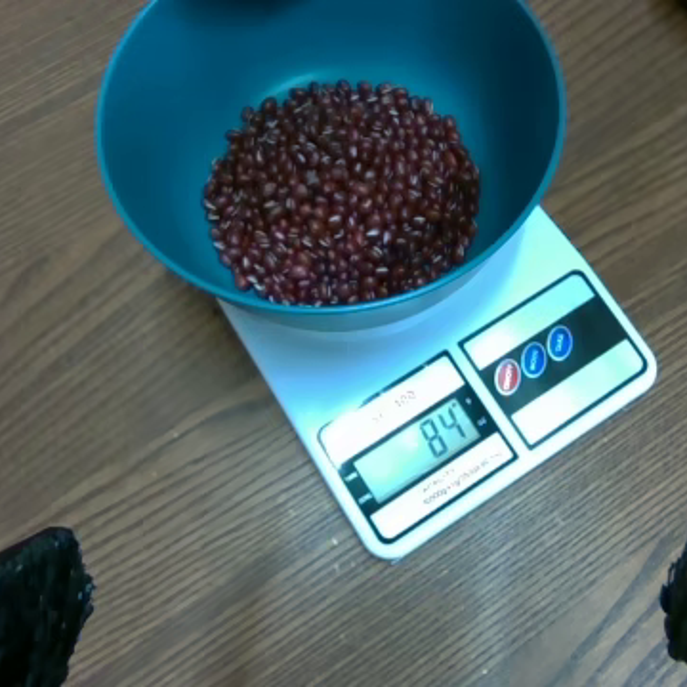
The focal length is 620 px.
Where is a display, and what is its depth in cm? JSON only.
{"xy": [439, 432], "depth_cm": 26.4}
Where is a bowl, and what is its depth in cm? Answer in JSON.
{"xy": [210, 56], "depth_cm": 26.3}
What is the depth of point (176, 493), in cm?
27.4
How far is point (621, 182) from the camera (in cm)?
32.3
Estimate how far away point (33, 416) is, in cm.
28.7
